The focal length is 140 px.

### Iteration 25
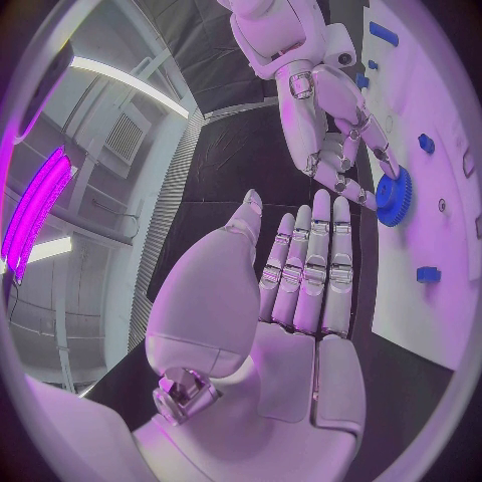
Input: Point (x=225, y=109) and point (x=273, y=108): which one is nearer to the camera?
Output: Point (x=273, y=108) is the nearer one.
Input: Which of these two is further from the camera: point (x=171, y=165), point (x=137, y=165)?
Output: Point (x=137, y=165).

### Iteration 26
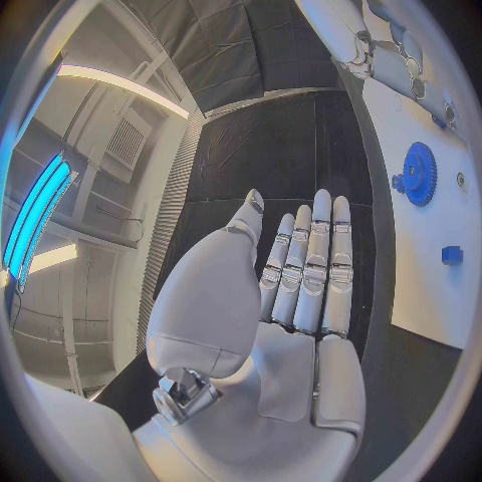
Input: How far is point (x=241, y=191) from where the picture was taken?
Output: The camera is 78.9 cm from point (x=241, y=191).
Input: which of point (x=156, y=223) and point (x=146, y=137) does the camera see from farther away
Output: I'd go with point (x=146, y=137).
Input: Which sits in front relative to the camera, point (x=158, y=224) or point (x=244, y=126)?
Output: Point (x=244, y=126) is closer to the camera.
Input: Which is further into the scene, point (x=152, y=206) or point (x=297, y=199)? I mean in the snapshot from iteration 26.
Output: point (x=152, y=206)
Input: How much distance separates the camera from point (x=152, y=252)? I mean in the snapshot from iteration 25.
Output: Looks like 109.2 cm.
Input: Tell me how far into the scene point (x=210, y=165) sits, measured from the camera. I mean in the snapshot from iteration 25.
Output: Estimated at 96.8 cm.
